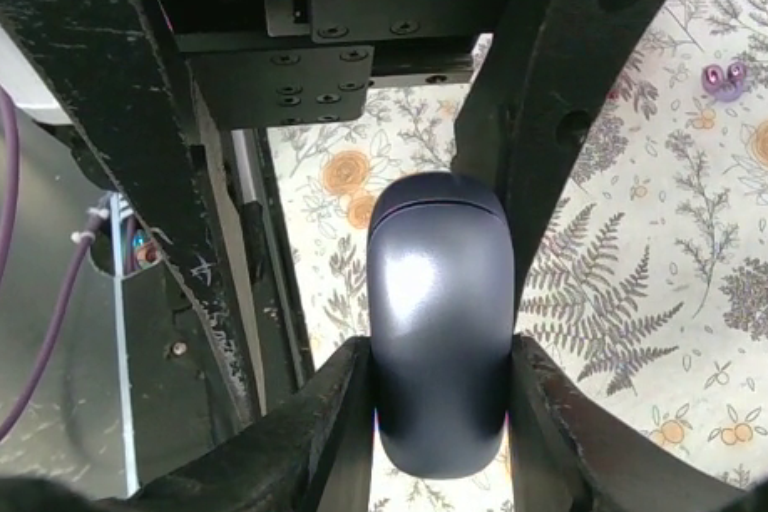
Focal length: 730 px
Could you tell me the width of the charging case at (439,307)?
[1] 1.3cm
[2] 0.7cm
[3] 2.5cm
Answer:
3
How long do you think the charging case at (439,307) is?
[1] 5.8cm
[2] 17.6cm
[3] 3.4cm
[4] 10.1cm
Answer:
1
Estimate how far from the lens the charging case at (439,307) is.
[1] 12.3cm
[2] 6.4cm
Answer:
1
